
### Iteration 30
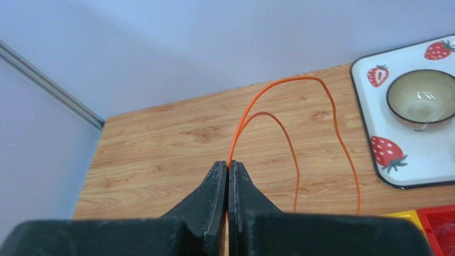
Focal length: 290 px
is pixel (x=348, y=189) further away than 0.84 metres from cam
no

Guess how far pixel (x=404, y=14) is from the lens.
~0.630 metres

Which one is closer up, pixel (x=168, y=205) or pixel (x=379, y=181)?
pixel (x=379, y=181)

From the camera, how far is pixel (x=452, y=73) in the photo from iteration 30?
~0.626 metres


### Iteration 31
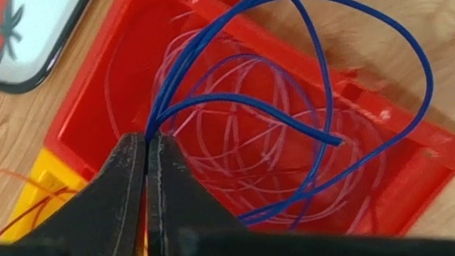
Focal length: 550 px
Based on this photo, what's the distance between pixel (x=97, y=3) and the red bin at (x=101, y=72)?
~0.100 metres

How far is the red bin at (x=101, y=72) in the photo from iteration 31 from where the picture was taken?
~0.286 metres

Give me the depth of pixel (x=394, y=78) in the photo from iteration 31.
~0.306 metres

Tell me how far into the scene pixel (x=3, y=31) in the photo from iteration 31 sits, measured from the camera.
~0.395 metres

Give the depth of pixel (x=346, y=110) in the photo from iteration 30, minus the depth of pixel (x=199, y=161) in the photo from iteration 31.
0.341 metres

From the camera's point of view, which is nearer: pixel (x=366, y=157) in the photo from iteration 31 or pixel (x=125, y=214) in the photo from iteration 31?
pixel (x=125, y=214) in the photo from iteration 31

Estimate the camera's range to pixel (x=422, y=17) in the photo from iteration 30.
~0.634 metres

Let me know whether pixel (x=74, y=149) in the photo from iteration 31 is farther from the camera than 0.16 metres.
yes

